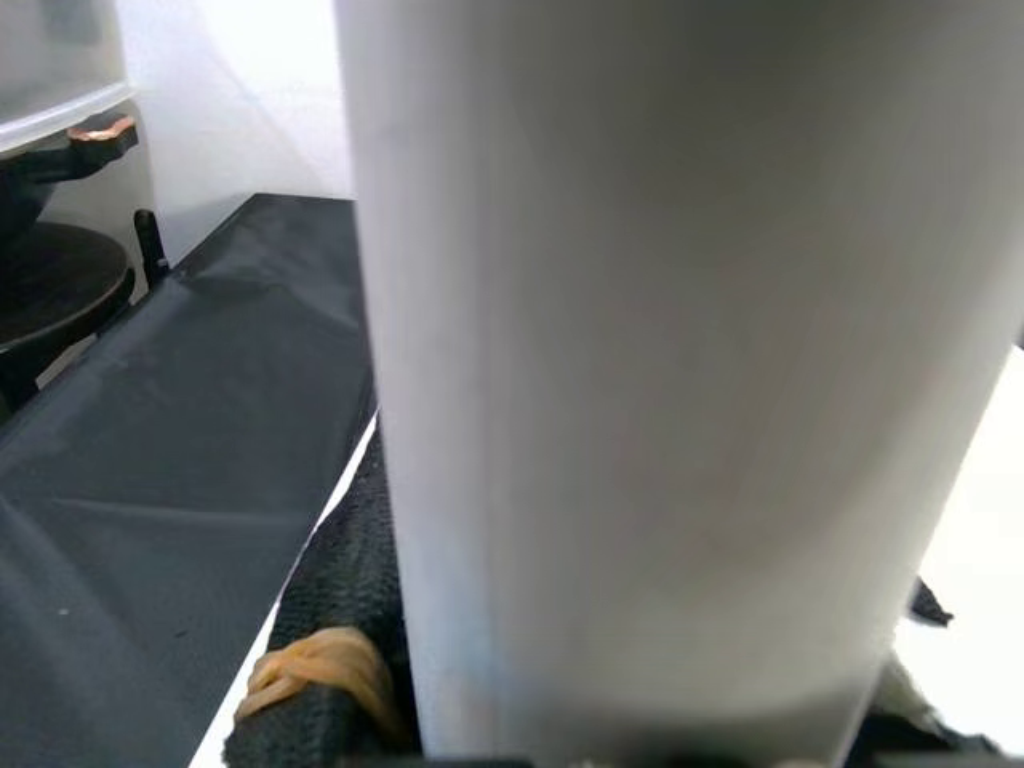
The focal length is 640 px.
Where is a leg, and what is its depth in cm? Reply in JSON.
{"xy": [642, 368], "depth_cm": 4.7}
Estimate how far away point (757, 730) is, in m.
0.06
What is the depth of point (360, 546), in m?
0.07
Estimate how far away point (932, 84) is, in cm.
3.9
